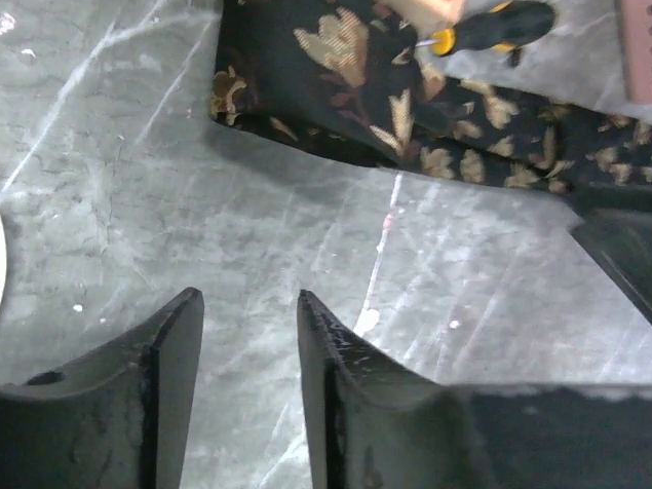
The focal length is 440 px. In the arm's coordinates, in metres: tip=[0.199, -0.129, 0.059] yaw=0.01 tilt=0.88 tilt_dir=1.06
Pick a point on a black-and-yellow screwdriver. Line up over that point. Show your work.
Black-and-yellow screwdriver: pixel (505, 29)
Spot straight below the gripper: (191, 268)
Offset right in the picture ~ 0.169 m
Offset up in the picture ~ 0.120 m
Picture right, in the arm's axes = (cos(yaw), sin(yaw)) = (cos(0.01), sin(0.01)) = (1.000, 0.010)
Picture up, in the arm's axes = (-sin(yaw), cos(yaw)) = (-0.010, 1.000)
Move = offset right * picture right + offset up * picture up = 0.169 * (1.000, 0.010) + 0.120 * (-0.010, 1.000) = (0.168, 0.122) m
Goal = tip + move = (0.199, -0.129) + (0.168, 0.122) = (0.367, -0.007) m
Distance to move = sqrt(0.168**2 + 0.122**2) = 0.208 m
Lined up to begin with (within 0.02 m)? 0.208 >= 0.02, so no
